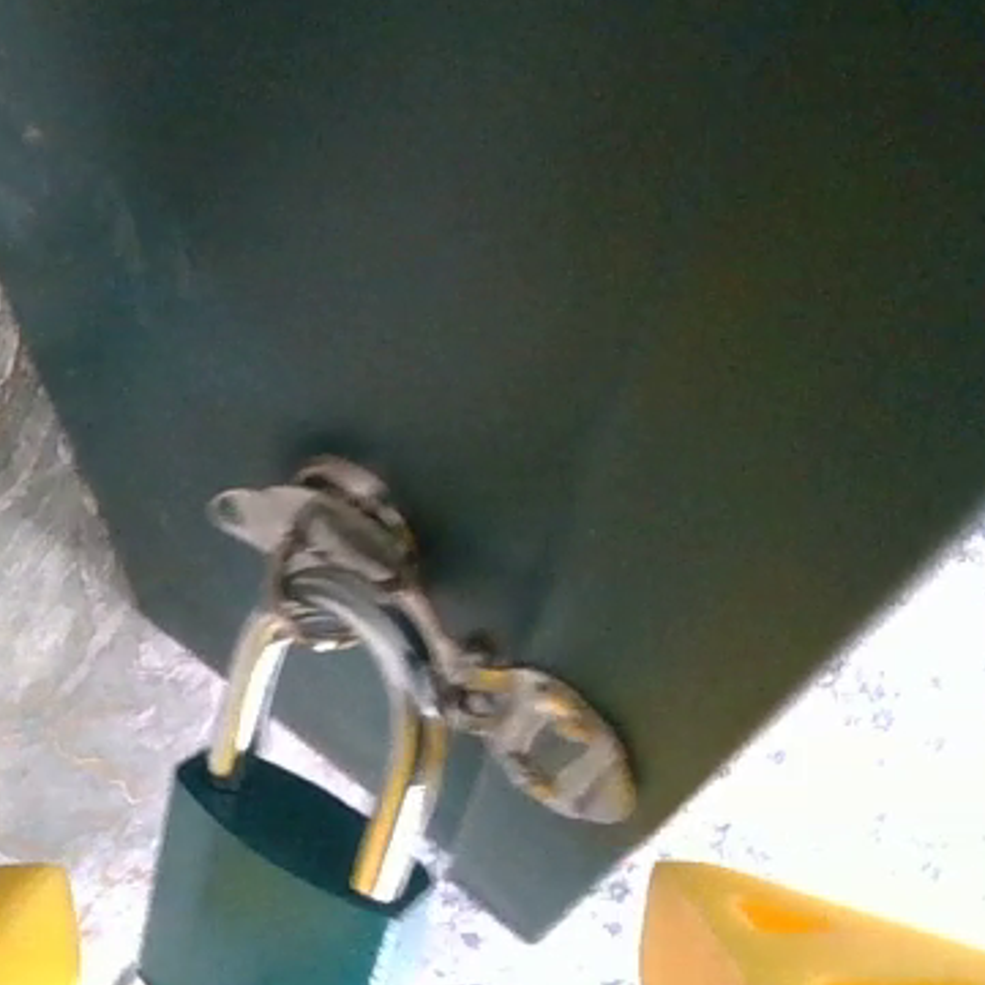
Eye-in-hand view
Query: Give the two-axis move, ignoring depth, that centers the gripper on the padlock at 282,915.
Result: 6 mm to the left and 0 mm up
